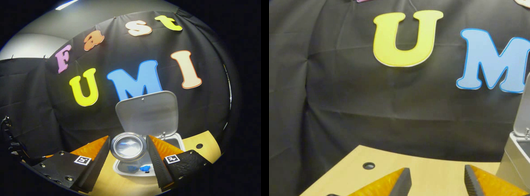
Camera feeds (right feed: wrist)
Point column 347, row 144 vs point column 482, row 42: how much deeper into the scene is the first?
(1) 102.3 cm
(2) 55.4 cm
(3) 30.0 cm
(4) 16.2 cm
-> 3
Depth reading at point column 387, row 125?
(1) 73.3 cm
(2) 724.8 cm
(3) 157.3 cm
(4) 337.6 cm
-> 1
Camera-to-point column 314, row 109 range?
(1) 86.8 cm
(2) 186.7 cm
-> 1
What's the distance to point column 525, row 49 from the camera position?
(1) 127.9 cm
(2) 46.4 cm
(3) 77.1 cm
-> 2
50 cm: is point column 417, row 0 farther than that from the camera?
(1) Yes
(2) No
-> 1
Point column 448, row 74 is less than 86 cm from camera, true?
(1) Yes
(2) No
-> 1
